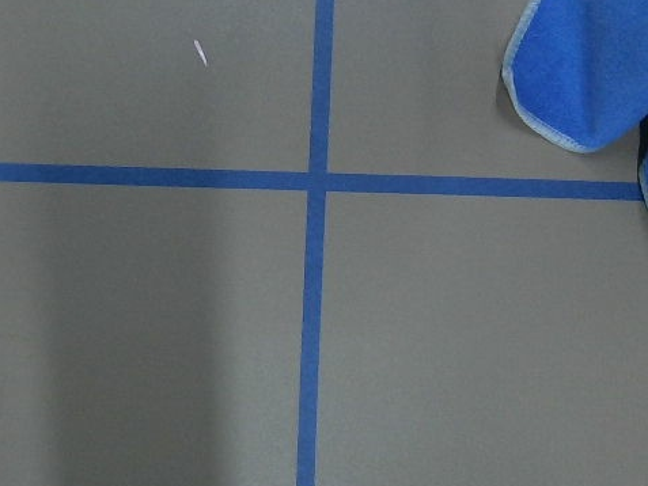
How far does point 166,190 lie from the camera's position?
0.338 meters

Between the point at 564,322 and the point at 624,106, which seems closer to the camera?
the point at 624,106

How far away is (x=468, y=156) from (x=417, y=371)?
0.395 feet

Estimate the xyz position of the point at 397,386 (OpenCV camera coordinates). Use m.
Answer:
(0.040, 0.079, 0.349)

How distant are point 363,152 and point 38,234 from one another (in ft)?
0.597

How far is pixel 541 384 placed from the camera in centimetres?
35.2

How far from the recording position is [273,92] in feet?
1.102

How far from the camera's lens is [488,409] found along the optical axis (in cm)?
35.2

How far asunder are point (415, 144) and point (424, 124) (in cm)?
1.2

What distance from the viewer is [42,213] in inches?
13.25

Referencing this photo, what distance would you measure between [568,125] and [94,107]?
255 mm

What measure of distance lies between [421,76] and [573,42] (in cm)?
8.0

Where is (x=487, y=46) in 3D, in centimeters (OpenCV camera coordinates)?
(8.8, -10.6, 33.8)

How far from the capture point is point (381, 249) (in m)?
0.344

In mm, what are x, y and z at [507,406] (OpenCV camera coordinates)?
(101, 90, 352)

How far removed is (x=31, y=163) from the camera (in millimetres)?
335

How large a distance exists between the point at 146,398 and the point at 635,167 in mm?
295

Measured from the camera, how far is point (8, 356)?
1.119ft

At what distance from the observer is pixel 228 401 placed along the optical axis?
0.347m

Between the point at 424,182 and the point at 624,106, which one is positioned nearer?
the point at 624,106
